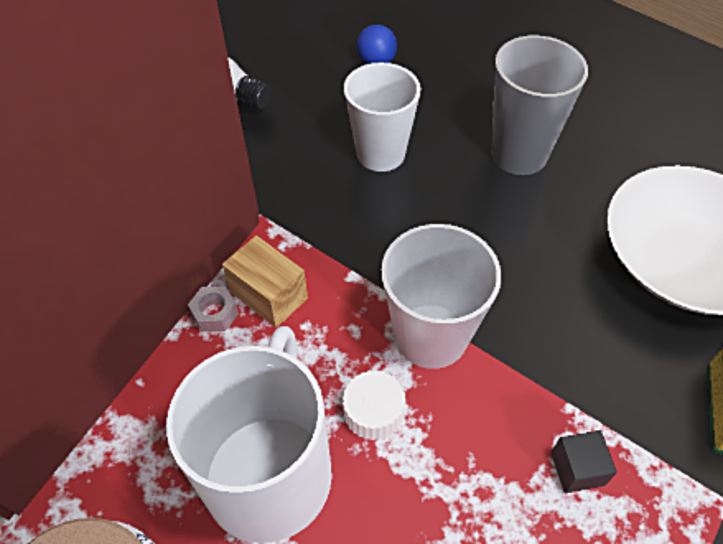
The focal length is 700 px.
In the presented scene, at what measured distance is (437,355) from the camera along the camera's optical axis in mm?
517

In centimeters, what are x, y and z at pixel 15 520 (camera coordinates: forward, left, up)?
(48.6, 23.1, -16.6)

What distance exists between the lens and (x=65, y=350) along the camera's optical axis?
456 millimetres

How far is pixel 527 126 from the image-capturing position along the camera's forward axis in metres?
0.599

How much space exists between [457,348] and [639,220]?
0.760 feet

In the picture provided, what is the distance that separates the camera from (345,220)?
630mm

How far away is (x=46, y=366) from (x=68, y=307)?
4.0 centimetres

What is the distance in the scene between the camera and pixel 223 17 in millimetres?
795

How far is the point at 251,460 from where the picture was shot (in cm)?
50.2

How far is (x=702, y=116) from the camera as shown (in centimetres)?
70.6

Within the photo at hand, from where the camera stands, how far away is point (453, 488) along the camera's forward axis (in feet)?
1.615

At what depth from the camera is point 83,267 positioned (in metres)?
0.438

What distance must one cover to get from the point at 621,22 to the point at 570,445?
21.42 inches

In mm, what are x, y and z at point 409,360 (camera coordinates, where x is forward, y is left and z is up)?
(547, -38, -69)

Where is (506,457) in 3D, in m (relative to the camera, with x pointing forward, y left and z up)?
(0.504, -0.106, -0.135)
